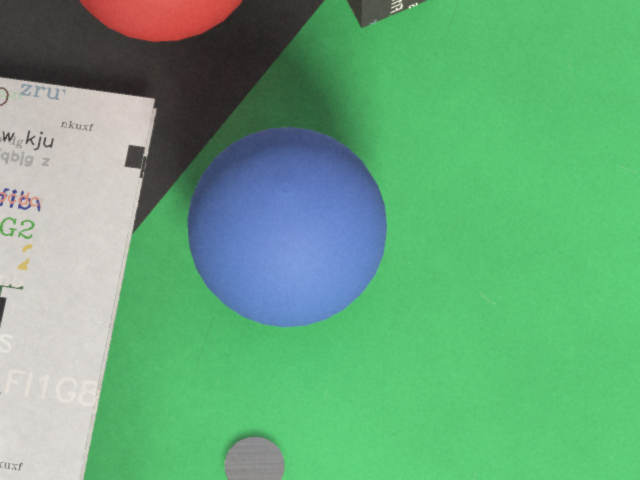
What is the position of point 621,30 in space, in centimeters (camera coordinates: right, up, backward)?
(10.9, 7.6, -85.3)

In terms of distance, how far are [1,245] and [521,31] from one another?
202mm

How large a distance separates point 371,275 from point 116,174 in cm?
10.3

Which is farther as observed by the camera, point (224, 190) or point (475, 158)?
point (475, 158)

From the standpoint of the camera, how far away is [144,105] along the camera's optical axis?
0.832m

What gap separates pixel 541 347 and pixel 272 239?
0.111 m

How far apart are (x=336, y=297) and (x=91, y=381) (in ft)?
0.295

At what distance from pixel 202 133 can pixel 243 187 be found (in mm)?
81

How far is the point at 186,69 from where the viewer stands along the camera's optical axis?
847 mm

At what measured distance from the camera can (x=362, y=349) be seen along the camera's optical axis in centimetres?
80.8

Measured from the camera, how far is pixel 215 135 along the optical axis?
0.838 m

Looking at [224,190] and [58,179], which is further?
[58,179]

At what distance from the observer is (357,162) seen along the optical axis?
2.552 ft

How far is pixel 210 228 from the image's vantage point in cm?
76.7

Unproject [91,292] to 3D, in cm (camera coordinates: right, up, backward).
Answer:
(-7.8, -1.8, -80.6)

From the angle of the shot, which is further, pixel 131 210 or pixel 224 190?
pixel 131 210

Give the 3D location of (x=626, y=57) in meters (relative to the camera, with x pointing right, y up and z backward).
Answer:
(0.110, 0.066, -0.849)

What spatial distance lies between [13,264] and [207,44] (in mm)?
110

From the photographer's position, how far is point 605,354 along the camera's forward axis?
2.647ft

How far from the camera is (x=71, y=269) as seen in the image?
0.809 meters

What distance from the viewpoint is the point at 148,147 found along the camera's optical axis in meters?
0.835
